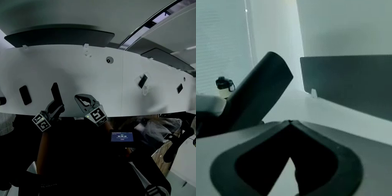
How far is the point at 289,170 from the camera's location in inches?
13.97

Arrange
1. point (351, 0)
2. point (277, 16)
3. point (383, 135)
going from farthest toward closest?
point (277, 16), point (351, 0), point (383, 135)

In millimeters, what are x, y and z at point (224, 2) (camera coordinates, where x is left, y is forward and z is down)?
(492, 626, -614)

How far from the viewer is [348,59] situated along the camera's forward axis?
47.2 cm

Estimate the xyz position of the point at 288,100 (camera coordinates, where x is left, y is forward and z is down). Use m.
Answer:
(0.034, 0.816, 0.014)

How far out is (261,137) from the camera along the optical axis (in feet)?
0.283

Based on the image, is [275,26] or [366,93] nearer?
[366,93]

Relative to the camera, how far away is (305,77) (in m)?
0.780

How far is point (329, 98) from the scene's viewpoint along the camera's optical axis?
66.3 centimetres

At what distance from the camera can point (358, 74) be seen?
46.5 cm

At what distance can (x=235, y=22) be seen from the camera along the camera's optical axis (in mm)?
709

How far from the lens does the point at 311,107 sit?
0.682 metres

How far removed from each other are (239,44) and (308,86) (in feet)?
1.793

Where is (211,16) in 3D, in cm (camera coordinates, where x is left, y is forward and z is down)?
(56.0, 62.3, -50.2)

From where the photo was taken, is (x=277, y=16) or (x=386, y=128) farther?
(x=277, y=16)

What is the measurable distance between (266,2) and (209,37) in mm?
476

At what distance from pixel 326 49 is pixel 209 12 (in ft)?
2.700

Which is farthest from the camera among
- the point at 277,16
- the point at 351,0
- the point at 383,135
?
the point at 277,16

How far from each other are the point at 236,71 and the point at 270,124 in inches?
32.46

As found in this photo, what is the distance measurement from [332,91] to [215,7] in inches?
35.87

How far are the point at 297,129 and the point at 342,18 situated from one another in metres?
0.679

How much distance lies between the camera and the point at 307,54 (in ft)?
2.994

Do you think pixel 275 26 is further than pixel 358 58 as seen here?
Yes
